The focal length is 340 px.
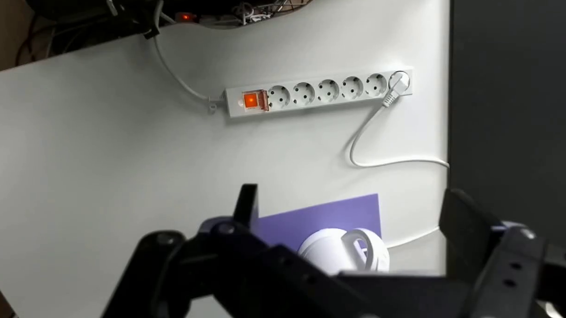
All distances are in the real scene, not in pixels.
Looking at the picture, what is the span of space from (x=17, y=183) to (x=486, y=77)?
0.853 m

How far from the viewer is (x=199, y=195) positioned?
630mm

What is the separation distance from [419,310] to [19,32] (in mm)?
673

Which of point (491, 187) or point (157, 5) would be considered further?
point (491, 187)

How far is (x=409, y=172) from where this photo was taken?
680 mm

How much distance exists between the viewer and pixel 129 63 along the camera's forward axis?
549 millimetres

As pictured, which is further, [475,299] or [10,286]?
[10,286]

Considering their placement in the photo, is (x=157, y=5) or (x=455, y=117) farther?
(x=455, y=117)

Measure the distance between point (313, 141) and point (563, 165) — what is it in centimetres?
54.5

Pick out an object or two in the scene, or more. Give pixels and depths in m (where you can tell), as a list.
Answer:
- white power strip [322,94]: 0.587 m
- kettle [327,251]: 0.621 m
- white table [141,154]: 0.594 m
- loose cord [352,150]

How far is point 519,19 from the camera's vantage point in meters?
0.619

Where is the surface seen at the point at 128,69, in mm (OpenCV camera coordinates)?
(-248, -144, 551)

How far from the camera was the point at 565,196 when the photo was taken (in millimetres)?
739

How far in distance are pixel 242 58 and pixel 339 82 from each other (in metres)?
0.169

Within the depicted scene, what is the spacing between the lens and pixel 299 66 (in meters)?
0.590

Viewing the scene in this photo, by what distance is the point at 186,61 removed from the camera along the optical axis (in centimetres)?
56.1

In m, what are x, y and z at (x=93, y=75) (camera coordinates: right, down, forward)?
(-0.301, -0.133, 0.547)

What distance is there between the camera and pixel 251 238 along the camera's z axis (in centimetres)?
11.1
